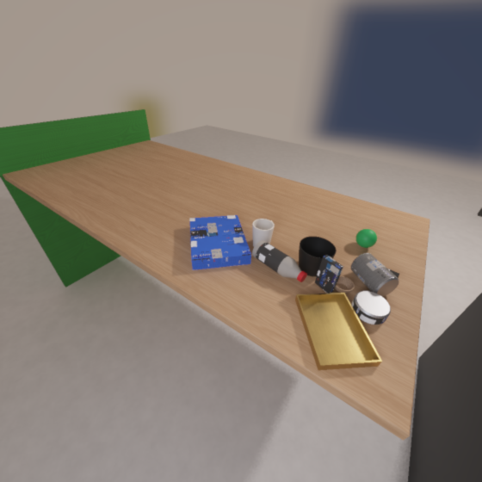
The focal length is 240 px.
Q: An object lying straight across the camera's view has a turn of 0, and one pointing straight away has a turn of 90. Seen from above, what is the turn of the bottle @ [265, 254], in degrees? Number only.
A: 46
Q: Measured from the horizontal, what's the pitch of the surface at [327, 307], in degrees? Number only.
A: 0
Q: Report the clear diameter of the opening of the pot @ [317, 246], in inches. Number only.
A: 4.1
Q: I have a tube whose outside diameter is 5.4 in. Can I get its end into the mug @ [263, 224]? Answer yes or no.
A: no
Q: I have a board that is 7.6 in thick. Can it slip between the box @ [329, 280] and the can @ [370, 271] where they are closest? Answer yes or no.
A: no
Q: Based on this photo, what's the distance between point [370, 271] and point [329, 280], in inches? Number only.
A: 4.8
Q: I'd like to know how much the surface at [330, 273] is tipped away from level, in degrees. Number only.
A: 90
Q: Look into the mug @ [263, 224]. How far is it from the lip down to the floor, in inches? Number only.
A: 3.3
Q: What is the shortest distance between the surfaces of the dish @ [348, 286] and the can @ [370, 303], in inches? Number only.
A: 0.7
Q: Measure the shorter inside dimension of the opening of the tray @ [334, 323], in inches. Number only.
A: 5.0
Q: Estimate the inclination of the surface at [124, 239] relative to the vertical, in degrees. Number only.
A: 90
